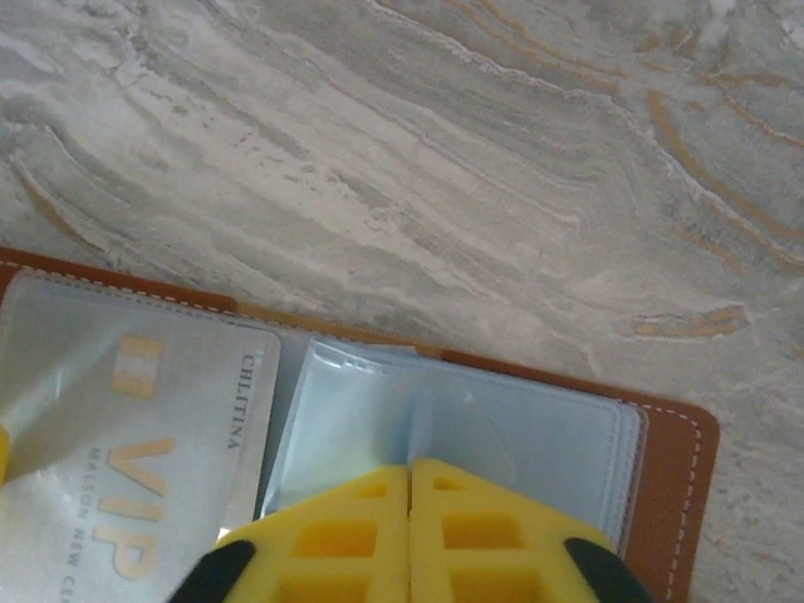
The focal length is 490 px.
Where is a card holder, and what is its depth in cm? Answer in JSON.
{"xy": [369, 408], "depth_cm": 9.5}
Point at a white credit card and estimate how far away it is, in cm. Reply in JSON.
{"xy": [135, 396], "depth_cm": 9.4}
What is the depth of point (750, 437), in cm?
10.3
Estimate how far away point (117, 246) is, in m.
0.102
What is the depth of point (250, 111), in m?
0.103
